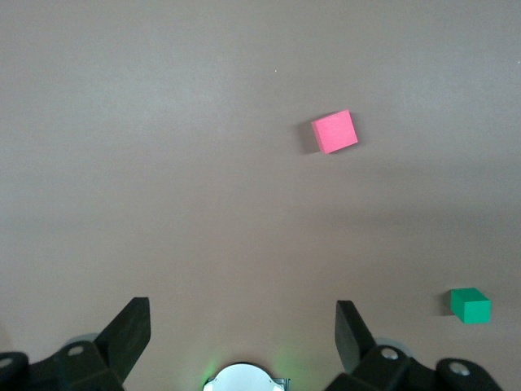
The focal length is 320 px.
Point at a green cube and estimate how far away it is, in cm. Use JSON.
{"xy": [470, 306], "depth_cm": 62.0}
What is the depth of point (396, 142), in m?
0.600
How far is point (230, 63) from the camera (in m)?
0.580
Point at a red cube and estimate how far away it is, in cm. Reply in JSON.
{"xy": [334, 131], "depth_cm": 54.4}
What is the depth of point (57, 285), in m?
0.700
